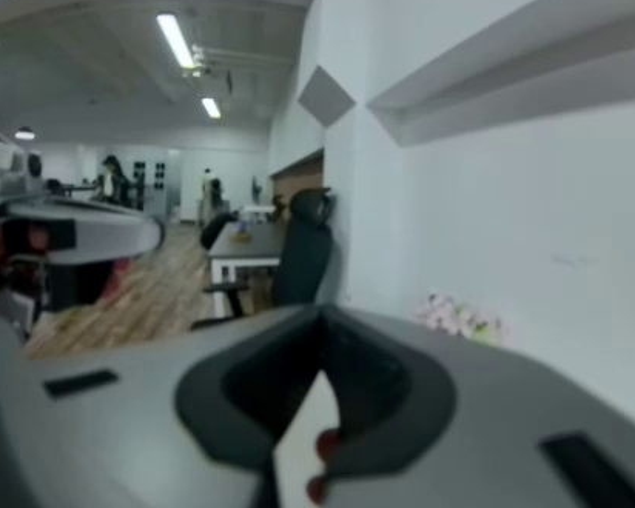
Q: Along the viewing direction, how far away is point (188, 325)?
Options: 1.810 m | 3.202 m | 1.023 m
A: 1.810 m
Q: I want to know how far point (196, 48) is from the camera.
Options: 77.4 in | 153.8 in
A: 77.4 in
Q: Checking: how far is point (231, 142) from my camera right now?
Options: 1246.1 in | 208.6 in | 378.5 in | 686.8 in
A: 208.6 in
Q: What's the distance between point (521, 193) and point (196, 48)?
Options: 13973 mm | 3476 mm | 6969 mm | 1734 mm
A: 3476 mm
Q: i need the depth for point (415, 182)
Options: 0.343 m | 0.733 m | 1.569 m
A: 0.733 m
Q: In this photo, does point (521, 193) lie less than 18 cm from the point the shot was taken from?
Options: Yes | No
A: No
